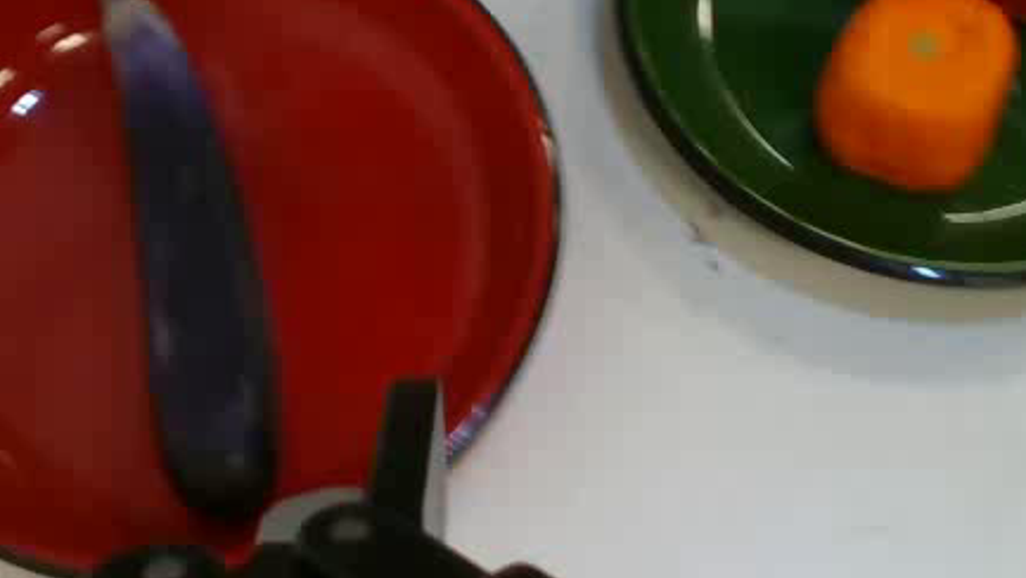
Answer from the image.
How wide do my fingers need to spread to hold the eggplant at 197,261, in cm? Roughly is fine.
I'd estimate 4 cm.
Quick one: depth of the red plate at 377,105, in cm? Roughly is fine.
Looks like 51 cm.
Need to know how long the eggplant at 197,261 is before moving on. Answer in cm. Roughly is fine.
About 17 cm.
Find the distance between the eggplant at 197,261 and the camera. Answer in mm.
Looks like 455 mm.
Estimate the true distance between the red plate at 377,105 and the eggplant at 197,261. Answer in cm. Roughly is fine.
I'd say 9 cm.
